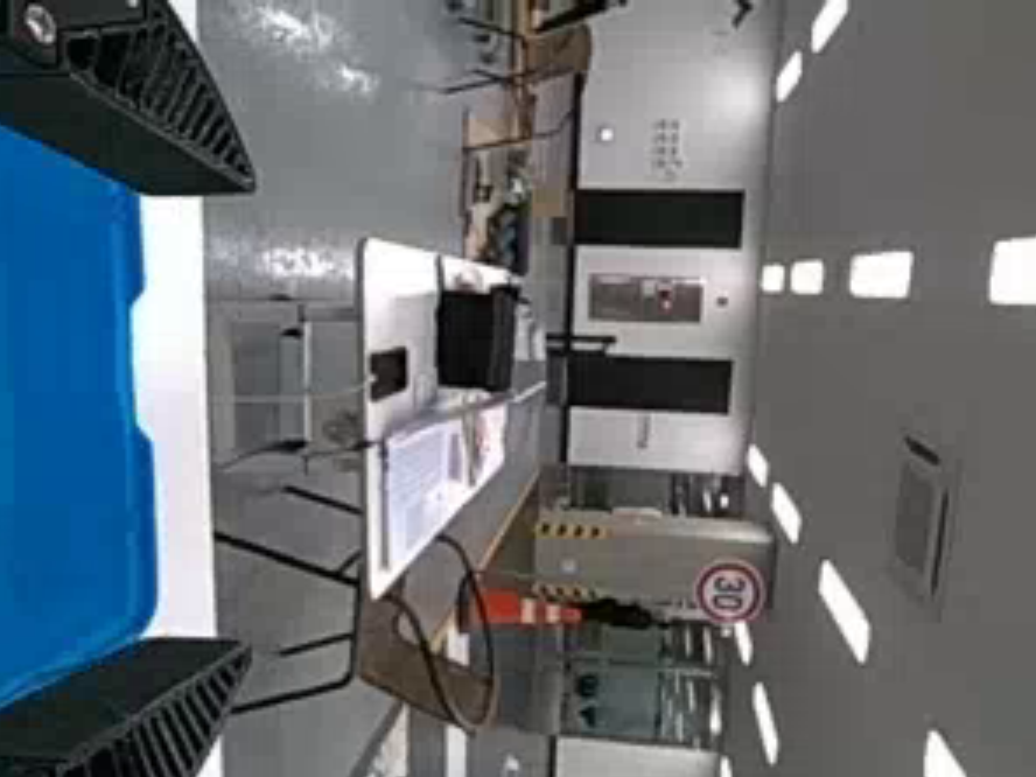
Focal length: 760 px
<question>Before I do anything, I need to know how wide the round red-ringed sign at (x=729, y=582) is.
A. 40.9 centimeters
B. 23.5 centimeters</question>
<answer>A.</answer>
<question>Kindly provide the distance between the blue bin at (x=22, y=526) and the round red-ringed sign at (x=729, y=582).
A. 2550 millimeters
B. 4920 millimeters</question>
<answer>B.</answer>
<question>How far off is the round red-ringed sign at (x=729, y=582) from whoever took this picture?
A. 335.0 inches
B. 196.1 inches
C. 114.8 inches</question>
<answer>B.</answer>
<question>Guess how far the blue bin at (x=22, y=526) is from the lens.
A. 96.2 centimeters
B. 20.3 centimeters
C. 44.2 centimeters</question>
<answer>C.</answer>
